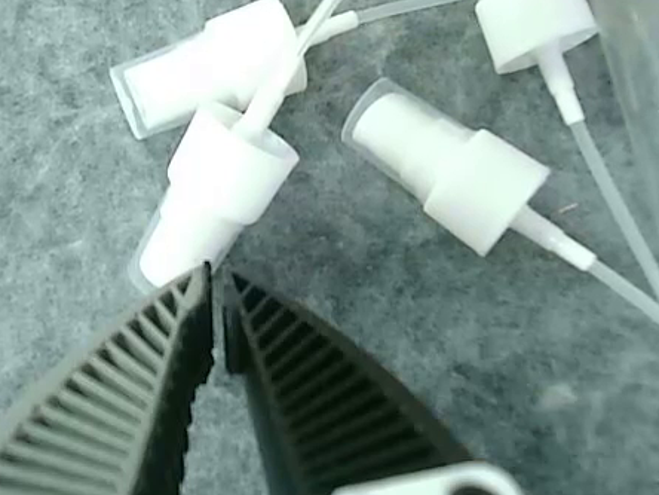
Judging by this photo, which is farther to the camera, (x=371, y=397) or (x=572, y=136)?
(x=572, y=136)

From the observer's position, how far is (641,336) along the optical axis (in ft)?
0.488

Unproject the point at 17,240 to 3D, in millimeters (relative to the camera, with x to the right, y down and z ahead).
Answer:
(-68, -1, 144)

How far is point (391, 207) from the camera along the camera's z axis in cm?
14.8

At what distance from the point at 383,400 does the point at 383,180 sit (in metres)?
0.061

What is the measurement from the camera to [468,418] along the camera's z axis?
14.6 centimetres

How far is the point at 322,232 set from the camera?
147 millimetres

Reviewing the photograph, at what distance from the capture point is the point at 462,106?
14.9cm

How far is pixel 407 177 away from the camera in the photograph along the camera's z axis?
139 mm

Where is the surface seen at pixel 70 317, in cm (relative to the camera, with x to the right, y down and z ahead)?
(-5.6, 1.5, 14.4)

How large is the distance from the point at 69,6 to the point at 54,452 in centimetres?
10.5

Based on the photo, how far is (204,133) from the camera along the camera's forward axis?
4.89 inches

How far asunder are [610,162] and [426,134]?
1.74 inches

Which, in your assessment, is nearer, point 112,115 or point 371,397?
point 371,397

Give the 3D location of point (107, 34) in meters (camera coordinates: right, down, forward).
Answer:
(-0.050, -0.048, 0.148)

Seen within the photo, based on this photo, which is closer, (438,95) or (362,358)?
(362,358)

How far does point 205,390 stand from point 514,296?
0.223 feet

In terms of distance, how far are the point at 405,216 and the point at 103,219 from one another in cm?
6.6

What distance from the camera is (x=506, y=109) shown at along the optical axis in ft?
0.492

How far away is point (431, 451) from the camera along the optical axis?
9.0cm

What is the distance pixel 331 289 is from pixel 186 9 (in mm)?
71
